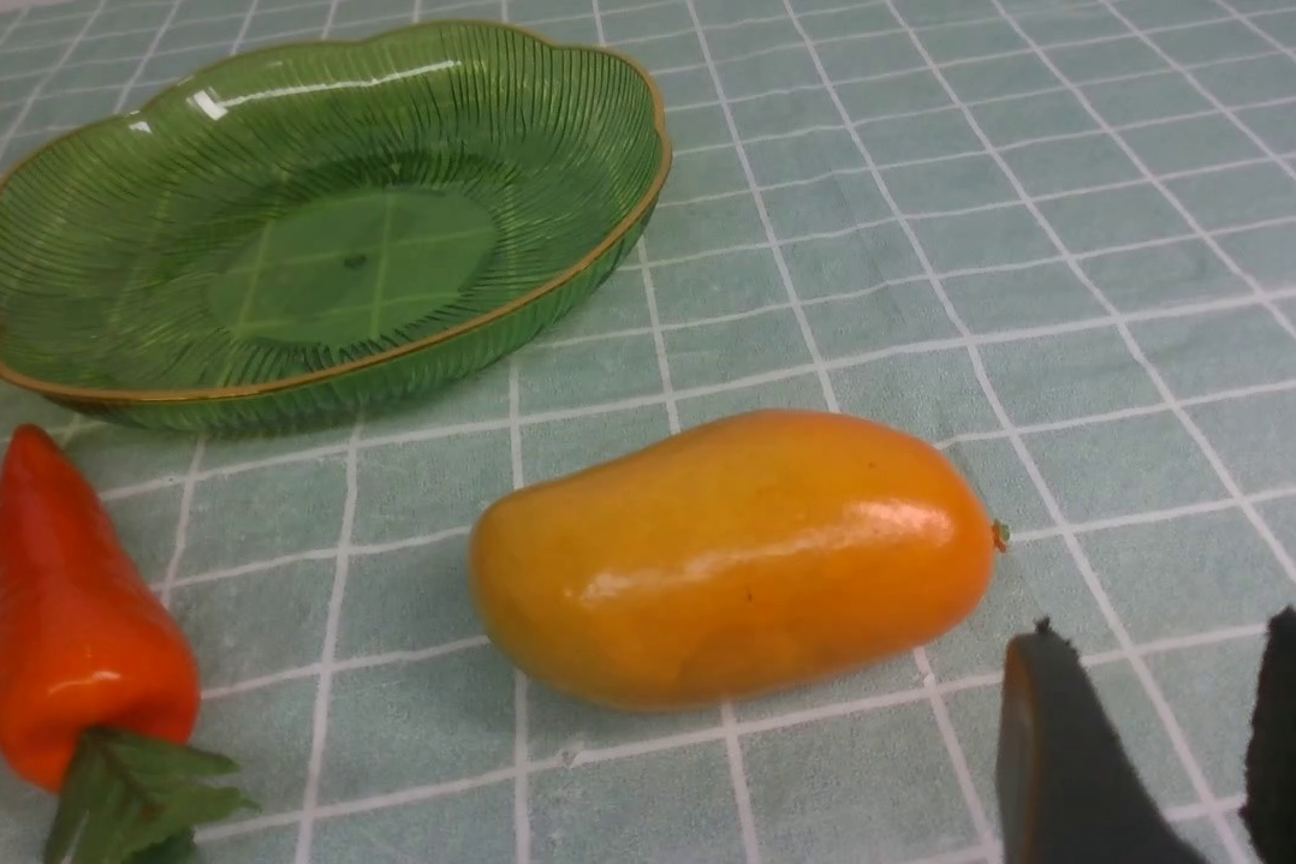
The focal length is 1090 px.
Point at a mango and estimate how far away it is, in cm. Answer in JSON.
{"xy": [713, 571], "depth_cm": 22.6}
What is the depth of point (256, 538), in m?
0.310
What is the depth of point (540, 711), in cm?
25.6
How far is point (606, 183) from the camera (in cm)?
42.1
